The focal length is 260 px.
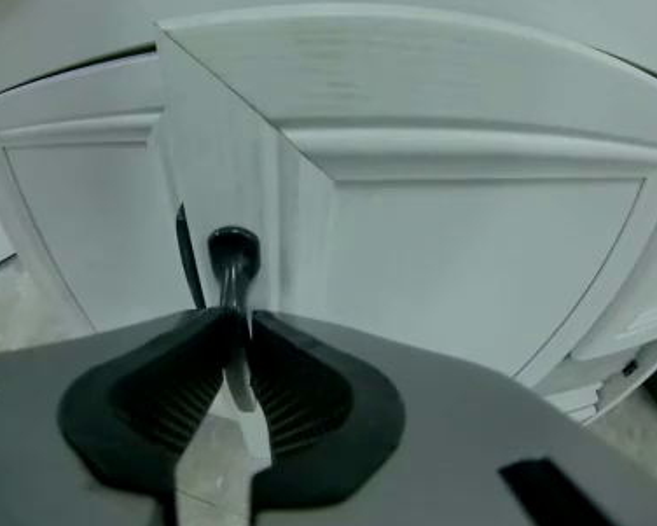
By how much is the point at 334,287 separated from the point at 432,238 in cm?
6.5

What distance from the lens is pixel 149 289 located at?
206 millimetres

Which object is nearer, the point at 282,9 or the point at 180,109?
the point at 282,9

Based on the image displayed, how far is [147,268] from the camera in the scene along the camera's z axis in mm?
187

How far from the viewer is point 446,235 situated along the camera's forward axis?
0.146 metres

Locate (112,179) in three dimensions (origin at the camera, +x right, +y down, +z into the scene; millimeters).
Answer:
(-141, -49, 130)

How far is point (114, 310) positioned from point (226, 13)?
0.317 metres

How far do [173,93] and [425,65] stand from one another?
0.388ft

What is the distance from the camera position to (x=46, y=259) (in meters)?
0.201

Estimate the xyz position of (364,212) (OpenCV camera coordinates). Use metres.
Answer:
(0.019, -0.026, 0.141)

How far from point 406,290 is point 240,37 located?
16.9 cm

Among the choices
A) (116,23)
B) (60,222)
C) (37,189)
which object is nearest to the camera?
(116,23)

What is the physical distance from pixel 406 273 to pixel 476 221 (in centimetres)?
4.8

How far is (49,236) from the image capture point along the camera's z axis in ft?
0.583

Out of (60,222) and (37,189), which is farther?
(60,222)

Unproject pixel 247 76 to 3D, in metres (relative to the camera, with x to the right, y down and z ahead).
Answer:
(-0.032, -0.083, 0.094)

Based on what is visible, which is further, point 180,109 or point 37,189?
point 37,189

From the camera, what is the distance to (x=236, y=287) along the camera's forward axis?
109mm

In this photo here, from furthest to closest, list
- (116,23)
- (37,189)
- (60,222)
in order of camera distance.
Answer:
1. (60,222)
2. (37,189)
3. (116,23)

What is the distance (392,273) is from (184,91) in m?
0.154

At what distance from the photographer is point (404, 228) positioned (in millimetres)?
144

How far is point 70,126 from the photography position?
100 millimetres

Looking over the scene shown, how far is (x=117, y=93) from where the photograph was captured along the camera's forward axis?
9.0cm
